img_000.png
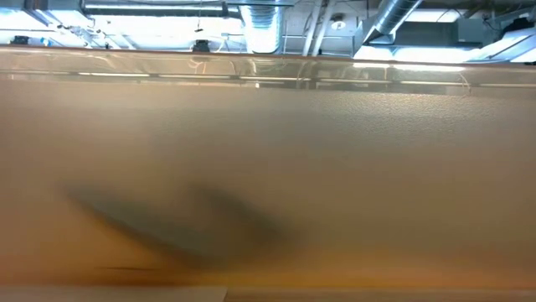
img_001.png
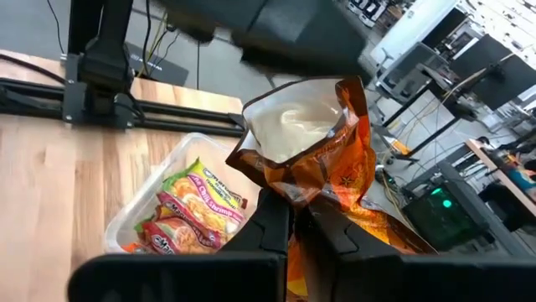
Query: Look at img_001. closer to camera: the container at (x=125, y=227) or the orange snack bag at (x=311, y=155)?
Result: orange snack bag
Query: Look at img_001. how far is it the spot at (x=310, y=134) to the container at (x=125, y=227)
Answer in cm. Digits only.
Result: 32.2
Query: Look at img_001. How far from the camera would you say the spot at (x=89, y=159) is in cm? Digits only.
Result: 51.8
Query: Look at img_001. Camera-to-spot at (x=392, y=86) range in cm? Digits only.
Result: 366.8
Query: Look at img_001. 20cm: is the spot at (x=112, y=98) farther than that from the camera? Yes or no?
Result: Yes
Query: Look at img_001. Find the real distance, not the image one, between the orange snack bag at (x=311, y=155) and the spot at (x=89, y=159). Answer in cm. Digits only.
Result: 55.5
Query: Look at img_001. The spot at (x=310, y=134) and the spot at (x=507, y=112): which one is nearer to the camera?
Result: spot at (x=310, y=134)
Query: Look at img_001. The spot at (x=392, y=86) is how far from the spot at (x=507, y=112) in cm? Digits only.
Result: 132.1
